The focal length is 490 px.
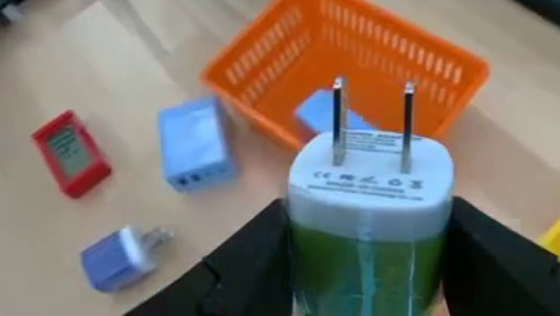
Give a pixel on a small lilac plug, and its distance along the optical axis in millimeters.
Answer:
[122, 255], 312 millimeters

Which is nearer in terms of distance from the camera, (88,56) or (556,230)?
(556,230)

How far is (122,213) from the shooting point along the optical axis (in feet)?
1.179

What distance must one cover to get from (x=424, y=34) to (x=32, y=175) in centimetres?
30.5

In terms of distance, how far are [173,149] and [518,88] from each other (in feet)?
0.808

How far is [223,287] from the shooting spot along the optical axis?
6.8 cm

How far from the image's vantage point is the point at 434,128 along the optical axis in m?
0.333

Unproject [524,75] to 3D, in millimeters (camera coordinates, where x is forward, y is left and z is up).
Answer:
(342, -178, 60)

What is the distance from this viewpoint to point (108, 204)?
365 mm

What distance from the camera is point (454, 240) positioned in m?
0.089

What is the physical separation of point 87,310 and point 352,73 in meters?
0.244

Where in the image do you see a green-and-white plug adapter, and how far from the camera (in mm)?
(368,239), 86 mm

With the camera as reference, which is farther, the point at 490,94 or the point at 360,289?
the point at 490,94

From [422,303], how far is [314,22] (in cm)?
31.4

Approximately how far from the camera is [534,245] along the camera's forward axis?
7.7 centimetres

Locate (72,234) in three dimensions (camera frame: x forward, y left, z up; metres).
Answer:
(0.359, 0.144, -0.053)

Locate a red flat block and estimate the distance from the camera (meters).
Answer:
[73,152], 0.375 meters

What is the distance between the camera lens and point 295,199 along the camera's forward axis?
0.090 metres

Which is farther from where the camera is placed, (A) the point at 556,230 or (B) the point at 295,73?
(B) the point at 295,73

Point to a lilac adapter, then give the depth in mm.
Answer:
(191, 143), 341 mm

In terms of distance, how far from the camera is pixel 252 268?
74mm
